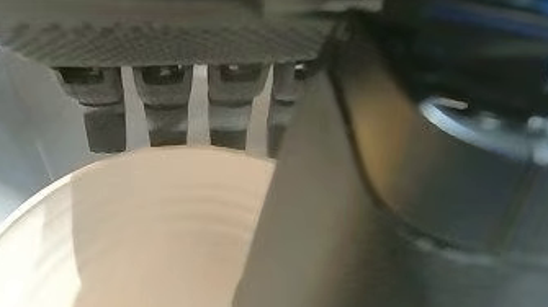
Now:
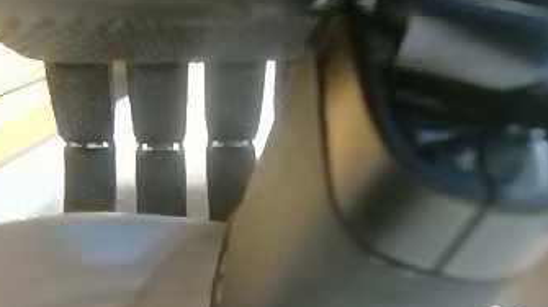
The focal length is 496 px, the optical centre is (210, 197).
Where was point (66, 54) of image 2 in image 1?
on the gripper
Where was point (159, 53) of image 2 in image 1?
on the gripper
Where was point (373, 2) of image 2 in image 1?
on the gripper
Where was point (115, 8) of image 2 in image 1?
on the gripper
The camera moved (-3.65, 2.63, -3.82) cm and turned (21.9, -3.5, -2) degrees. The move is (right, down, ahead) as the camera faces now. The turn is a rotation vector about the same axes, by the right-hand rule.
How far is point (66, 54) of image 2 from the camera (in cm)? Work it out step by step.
In image 1: it moves with the camera, so can't triangulate
Depth by eye ≈ 8.7 cm
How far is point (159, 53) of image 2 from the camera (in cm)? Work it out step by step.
In image 1: it moves with the camera, so can't triangulate
Depth by eye ≈ 8.0 cm
